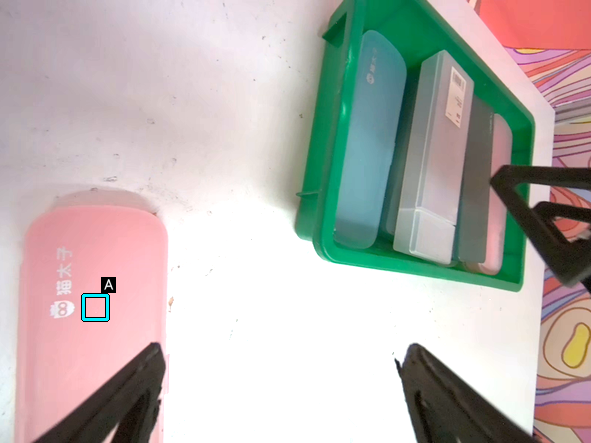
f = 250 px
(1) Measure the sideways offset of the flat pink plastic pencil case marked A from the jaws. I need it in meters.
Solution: left by 0.116
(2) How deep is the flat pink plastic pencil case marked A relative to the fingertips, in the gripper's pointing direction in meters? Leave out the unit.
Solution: 0.051
